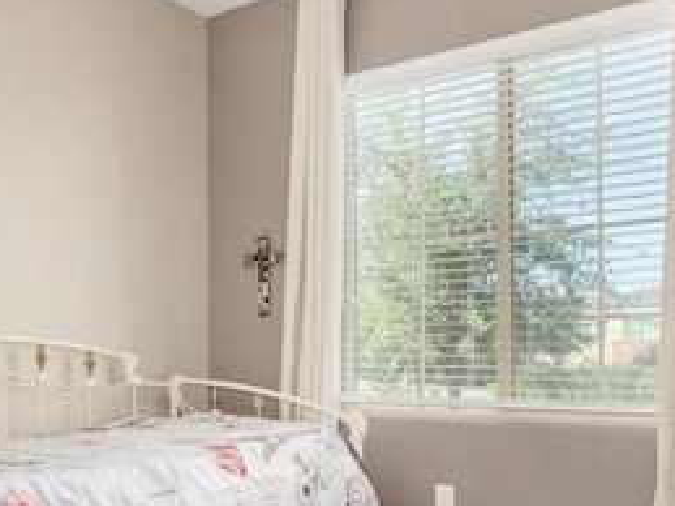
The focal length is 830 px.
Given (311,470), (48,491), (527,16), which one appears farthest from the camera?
(527,16)

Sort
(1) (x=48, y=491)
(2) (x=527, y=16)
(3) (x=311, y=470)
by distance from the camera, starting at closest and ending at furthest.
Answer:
1. (1) (x=48, y=491)
2. (3) (x=311, y=470)
3. (2) (x=527, y=16)

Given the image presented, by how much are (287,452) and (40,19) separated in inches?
71.2

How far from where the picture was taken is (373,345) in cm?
333

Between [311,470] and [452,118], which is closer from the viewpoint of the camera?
[311,470]

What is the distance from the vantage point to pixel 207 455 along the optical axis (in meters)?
2.25

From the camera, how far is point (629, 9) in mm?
2948

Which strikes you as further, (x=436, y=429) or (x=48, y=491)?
(x=436, y=429)

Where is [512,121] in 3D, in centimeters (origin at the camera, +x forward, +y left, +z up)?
(315, -59, 45)

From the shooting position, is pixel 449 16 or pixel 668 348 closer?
pixel 668 348

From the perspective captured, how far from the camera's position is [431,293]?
322 centimetres

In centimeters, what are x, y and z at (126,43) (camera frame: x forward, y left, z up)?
(338, 87, 85)

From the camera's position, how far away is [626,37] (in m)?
2.98

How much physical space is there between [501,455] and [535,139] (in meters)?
1.11

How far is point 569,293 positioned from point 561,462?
57 cm

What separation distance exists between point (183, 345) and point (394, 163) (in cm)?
116

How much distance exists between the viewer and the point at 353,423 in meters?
2.98

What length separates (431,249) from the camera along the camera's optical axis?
3.24 m

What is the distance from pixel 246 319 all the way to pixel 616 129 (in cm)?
158

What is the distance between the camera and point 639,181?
2894mm

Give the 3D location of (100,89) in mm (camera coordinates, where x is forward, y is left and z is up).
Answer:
(3229, 942, 640)

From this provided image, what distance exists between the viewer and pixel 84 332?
120 inches

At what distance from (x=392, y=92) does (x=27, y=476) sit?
7.28ft
